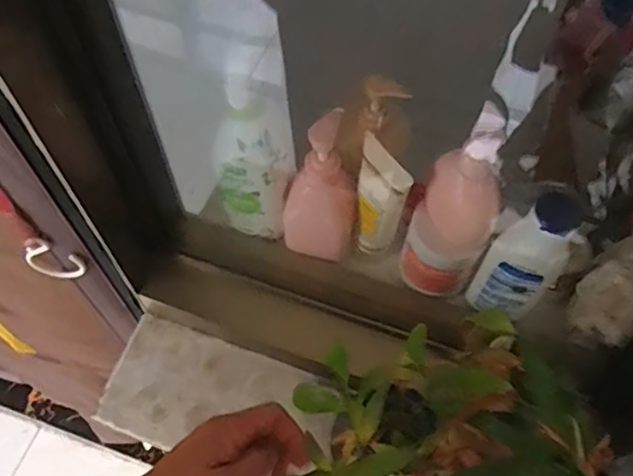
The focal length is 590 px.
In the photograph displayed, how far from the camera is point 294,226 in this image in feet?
1.824

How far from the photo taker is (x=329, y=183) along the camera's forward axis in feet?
1.666

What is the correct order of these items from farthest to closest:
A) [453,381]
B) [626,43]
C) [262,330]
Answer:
[626,43] > [262,330] > [453,381]

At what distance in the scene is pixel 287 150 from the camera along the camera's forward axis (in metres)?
0.510

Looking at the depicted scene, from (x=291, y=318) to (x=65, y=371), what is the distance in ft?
2.997

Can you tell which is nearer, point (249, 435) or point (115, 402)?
point (249, 435)

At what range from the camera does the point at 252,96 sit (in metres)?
0.437

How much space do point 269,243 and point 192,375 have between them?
146mm

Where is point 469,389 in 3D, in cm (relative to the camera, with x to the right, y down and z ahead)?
(9.8, 9.7, 38.2)

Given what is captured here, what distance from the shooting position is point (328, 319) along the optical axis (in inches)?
23.02

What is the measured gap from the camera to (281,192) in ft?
1.747

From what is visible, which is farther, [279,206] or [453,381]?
[279,206]

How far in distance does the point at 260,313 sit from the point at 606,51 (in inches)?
53.50

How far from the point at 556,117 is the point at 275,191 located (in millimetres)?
1214

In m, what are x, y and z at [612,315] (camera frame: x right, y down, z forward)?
(0.235, 0.061, 0.472)

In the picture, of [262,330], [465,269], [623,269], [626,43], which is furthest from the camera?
[626,43]

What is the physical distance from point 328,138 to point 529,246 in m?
0.176

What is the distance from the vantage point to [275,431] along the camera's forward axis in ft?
1.369

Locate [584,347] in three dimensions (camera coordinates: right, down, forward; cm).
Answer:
(23.9, 9.7, 53.0)

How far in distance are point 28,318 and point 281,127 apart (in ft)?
1.367

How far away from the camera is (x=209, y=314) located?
1.928ft

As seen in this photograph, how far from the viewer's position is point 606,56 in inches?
59.77

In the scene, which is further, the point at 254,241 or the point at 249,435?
the point at 254,241
